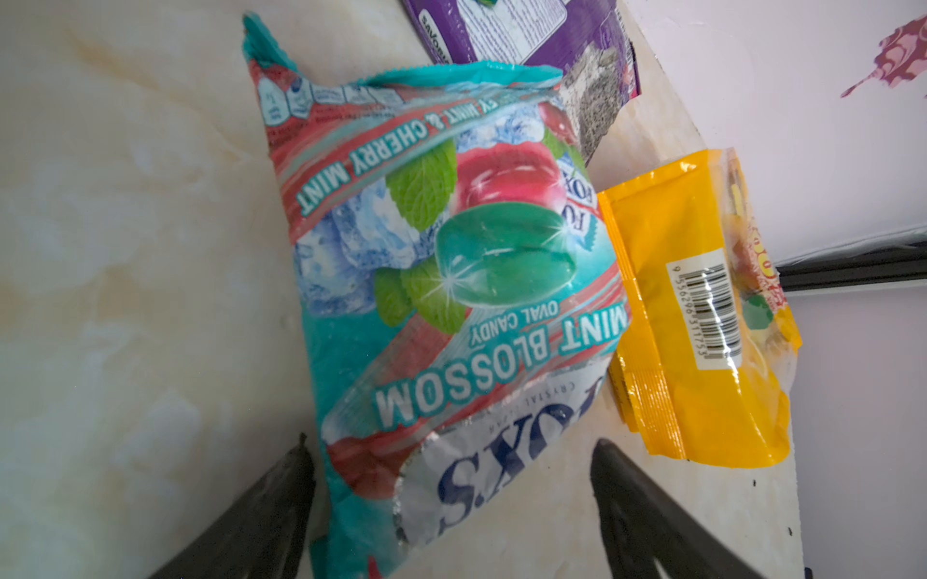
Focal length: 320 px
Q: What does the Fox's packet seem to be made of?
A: Thin, glossy plastic film
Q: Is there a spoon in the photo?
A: No, there is no spoon in the photo.
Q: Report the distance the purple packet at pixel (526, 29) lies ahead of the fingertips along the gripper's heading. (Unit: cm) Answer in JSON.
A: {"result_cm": 12.0}
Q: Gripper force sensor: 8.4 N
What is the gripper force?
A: 8.4 N
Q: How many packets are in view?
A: There are three packets in view.
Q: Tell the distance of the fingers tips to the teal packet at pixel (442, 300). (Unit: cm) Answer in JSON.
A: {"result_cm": 4.4}
